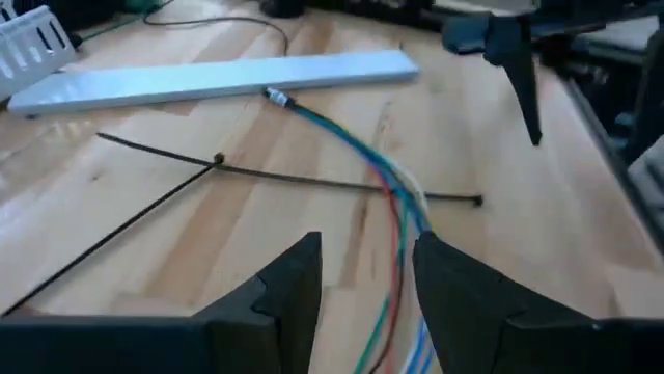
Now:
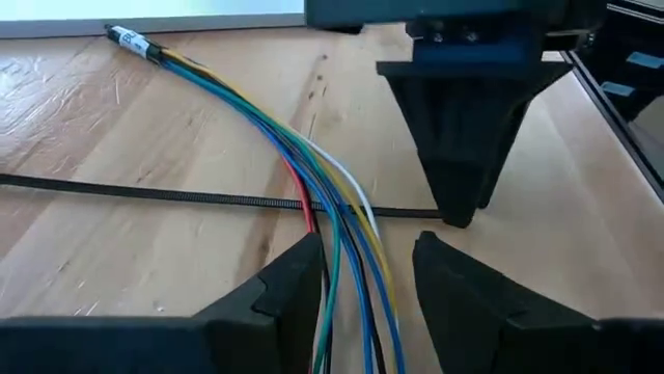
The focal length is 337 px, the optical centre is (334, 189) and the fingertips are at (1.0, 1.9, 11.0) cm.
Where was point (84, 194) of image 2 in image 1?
[270, 179]
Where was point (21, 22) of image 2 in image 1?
[219, 88]
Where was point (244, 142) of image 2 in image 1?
[347, 155]
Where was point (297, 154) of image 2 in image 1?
[378, 162]
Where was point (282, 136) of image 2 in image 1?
[369, 152]
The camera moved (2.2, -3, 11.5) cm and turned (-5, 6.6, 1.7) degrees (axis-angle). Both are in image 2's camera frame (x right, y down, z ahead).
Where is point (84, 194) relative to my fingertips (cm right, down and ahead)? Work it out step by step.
Same point in image 1: (270, 179)
Lens distortion: small
With the camera's turn undone = (270, 179) rotated by (5, -6.6, -1.7) degrees = (227, 151)
Disparity in x = 227 − 84 = 143 px
Pixels from centre = 227 − 334 = -107 px
Depth = (focal length × move right − pixels from centre × move ahead) / disparity = (337 × 2.2 − (-107) × 11.5) / 143 = (741.4 − (-1230.5)) / 143 = 1971.9 / 143 = 13.8 cm
Right of the camera ≈ -10.4 cm
Down from the camera ≈ 0.2 cm
Offset = (right, down, depth) − fingertips = (-10.4, 0.2, 13.8) − (1.0, 1.9, 11.0) = (-11.4, -1.7, 2.8) cm
Between the fingers? no
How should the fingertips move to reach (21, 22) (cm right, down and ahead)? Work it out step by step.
Same point in image 1: (219, 88)
Lens distortion: small
With the camera's turn undone = (219, 88) rotated by (5, -6.6, -1.7) degrees = (165, 53)
Disparity in x = 165 − 21 = 144 px
Pixels from centre = 165 − 334 = -169 px
Depth = (focal length × move right − pixels from centre × move ahead) / disparity = (337 × 2.2 − (-169) × 11.5) / 144 = (741.4 − (-1943.5)) / 144 = 2684.9 / 144 = 18.6 cm
Right of the camera ≈ -17.5 cm
Down from the camera ≈ -9.3 cm
Offset = (right, down, depth) − fingertips = (-17.5, -9.3, 18.6) − (1.0, 1.9, 11.0) = (-18.5, -11.2, 7.6) cm
Between the fingers? no
